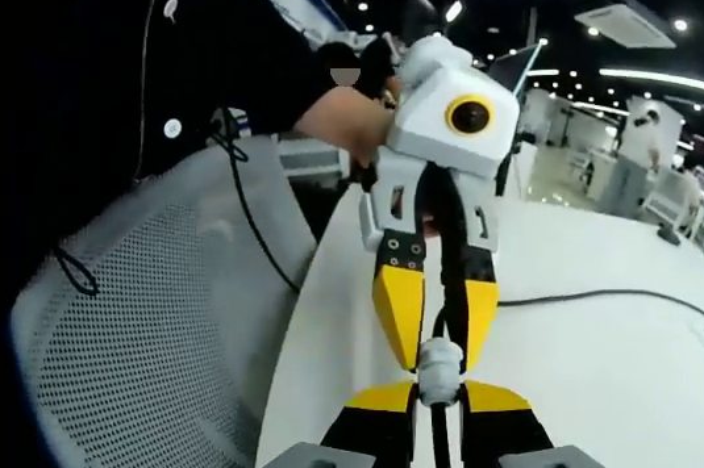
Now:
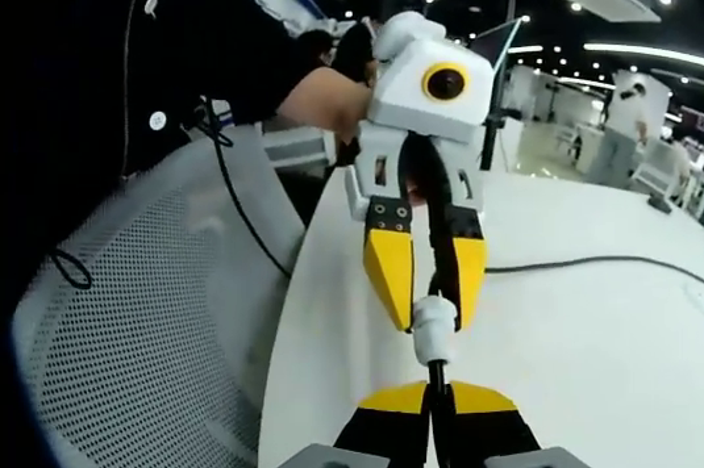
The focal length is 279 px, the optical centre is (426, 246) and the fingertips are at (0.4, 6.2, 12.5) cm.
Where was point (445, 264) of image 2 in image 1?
[455, 304]
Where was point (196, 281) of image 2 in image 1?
[202, 289]
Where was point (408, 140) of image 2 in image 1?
[427, 170]
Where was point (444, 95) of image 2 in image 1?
[467, 128]
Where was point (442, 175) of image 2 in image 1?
[459, 211]
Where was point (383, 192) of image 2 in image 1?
[398, 226]
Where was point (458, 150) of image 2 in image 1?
[476, 185]
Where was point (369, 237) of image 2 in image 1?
[380, 272]
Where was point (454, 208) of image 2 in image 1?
[469, 247]
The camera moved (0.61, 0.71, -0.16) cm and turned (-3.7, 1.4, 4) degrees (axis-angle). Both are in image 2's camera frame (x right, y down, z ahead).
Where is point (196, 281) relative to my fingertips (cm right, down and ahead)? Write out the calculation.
Same point in image 1: (202, 289)
Lens distortion: too large to triangulate
Depth by eye ~ 16.1 cm
Right of the camera ~ -17.9 cm
Down from the camera ~ 2.7 cm
From the fingertips = (right, down, depth) - fingertips = (-17.9, 2.7, 16.1) - (0.4, 6.2, 12.5) = (-18.3, -3.5, 3.6) cm
Between the fingers? no
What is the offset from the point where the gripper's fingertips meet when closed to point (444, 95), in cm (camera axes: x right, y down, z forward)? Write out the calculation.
Same point in image 1: (467, 128)
Lens distortion: too large to triangulate
Depth by eye ~ 14.9 cm
Right of the camera ~ 1.0 cm
Down from the camera ~ -9.1 cm
From the fingertips = (right, down, depth) - fingertips = (1.0, -9.1, 14.9) - (0.4, 6.2, 12.5) = (0.6, -15.3, 2.4) cm
Between the fingers? no
